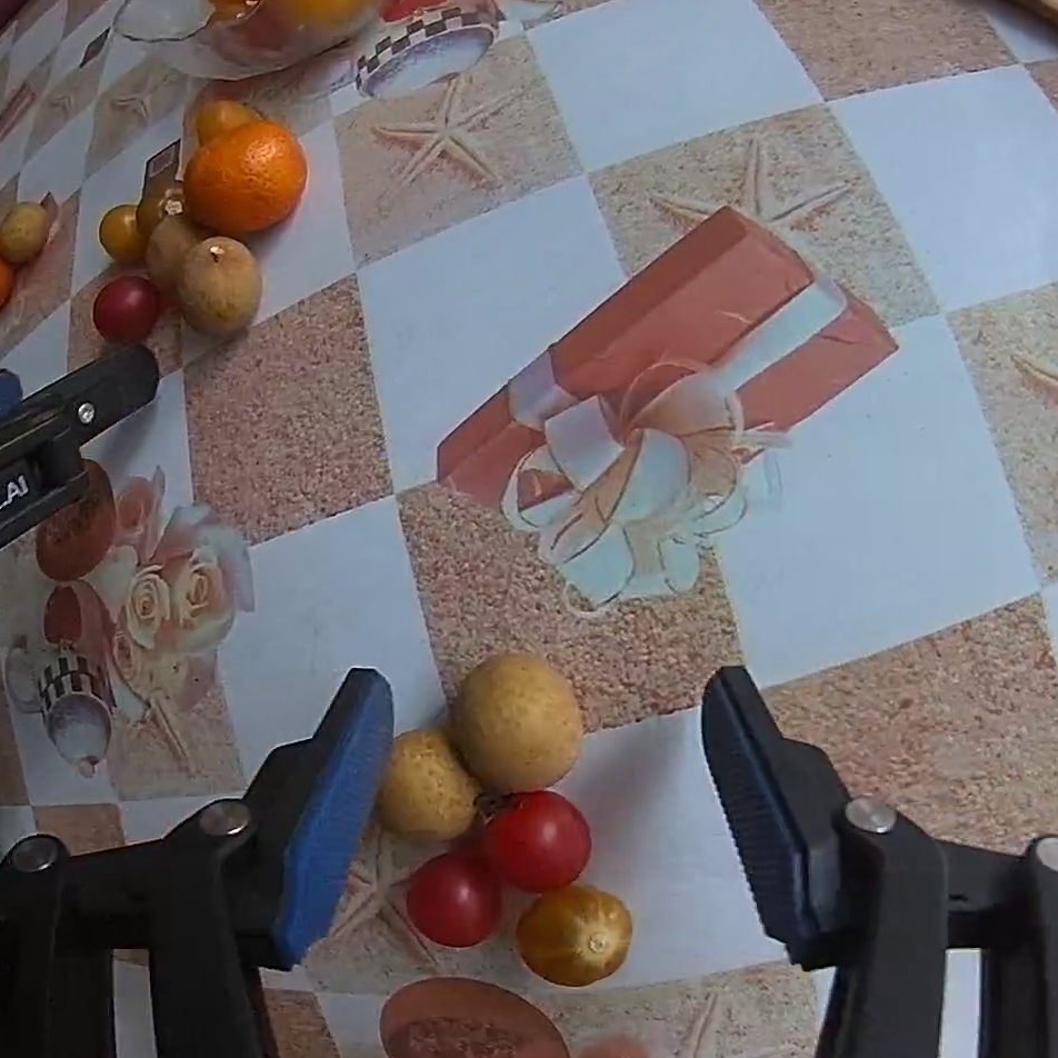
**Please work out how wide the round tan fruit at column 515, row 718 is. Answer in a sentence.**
I'd put it at 2.6 centimetres.

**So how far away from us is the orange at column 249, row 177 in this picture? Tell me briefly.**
15.9 centimetres or so.

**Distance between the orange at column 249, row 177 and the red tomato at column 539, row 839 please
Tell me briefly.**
Just about 17.9 centimetres.

